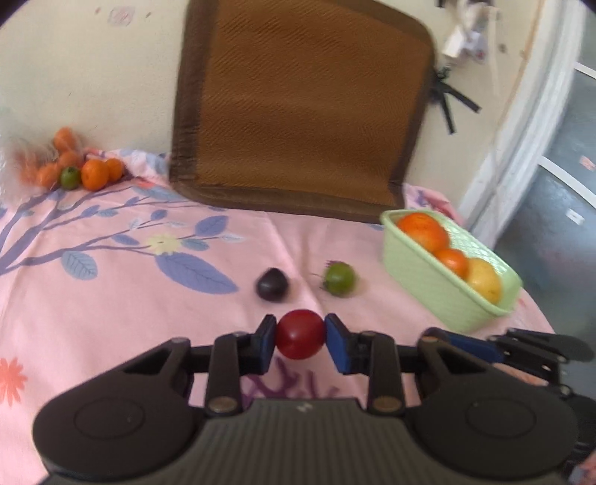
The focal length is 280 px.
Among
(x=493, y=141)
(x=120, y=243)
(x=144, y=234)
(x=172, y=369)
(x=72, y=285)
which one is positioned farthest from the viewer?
(x=493, y=141)

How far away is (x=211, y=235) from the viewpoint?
252 millimetres

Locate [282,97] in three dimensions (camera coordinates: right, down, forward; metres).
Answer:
(-0.029, -0.213, 0.330)

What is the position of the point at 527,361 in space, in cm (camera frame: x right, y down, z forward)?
(16.7, 7.8, 14.5)

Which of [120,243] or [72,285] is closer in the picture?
[72,285]

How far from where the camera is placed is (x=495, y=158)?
0.515 metres

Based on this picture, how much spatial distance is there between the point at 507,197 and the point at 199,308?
0.647 m

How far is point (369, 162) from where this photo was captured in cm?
43.2

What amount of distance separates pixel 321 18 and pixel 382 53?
10.7cm

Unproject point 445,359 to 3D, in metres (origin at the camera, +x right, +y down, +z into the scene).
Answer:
(0.047, 0.034, 0.079)

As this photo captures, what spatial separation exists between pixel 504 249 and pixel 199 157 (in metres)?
0.650

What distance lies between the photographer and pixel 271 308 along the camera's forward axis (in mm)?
201

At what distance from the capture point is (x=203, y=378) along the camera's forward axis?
0.454 ft

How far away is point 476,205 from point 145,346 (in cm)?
70.0

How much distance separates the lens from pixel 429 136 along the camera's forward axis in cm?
46.2

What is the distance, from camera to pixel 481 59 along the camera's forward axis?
30.6 cm

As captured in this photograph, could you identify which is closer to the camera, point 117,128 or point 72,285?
point 72,285

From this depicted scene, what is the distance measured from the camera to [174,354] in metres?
0.080

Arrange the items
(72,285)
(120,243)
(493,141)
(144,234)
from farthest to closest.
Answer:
1. (493,141)
2. (144,234)
3. (120,243)
4. (72,285)

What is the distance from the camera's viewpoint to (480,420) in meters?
0.046

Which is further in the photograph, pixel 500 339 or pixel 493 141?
pixel 493 141

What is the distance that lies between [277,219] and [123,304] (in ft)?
0.638

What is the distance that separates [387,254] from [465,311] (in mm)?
105
